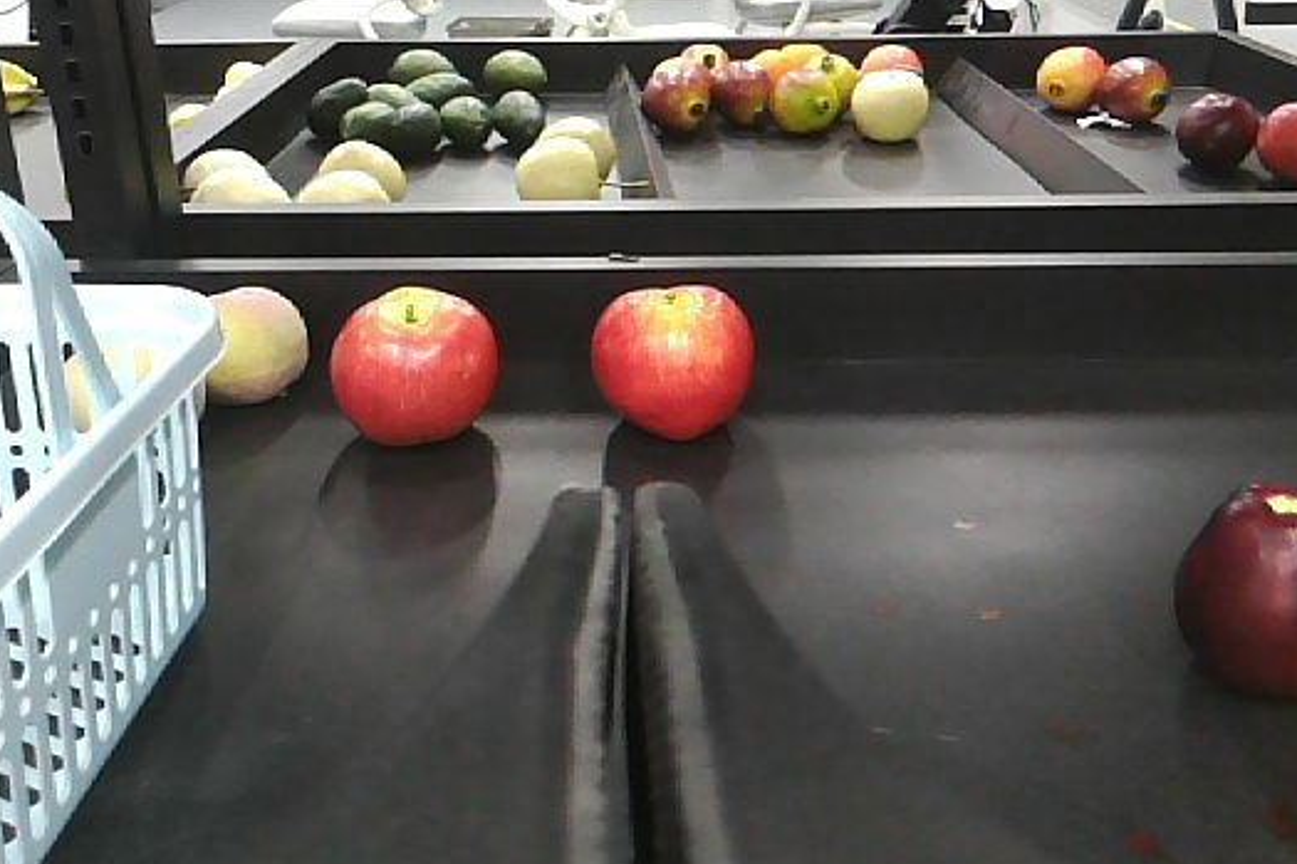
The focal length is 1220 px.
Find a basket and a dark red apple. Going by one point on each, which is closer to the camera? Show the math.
Basket: at (21, 555), depth ≈ 37.7 cm
Dark red apple: at (1275, 587), depth ≈ 49.0 cm
Depths: 37.7 < 49.0
Closer to the camera: basket
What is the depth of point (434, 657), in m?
0.551
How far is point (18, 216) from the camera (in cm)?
40.3
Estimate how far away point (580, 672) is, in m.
0.080
